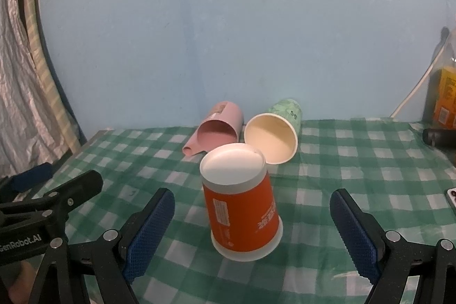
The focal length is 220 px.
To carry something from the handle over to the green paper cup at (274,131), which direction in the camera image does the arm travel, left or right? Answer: right
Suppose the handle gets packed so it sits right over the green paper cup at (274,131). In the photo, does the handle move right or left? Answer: right
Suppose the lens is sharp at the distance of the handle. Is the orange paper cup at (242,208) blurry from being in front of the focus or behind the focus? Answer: in front of the focus
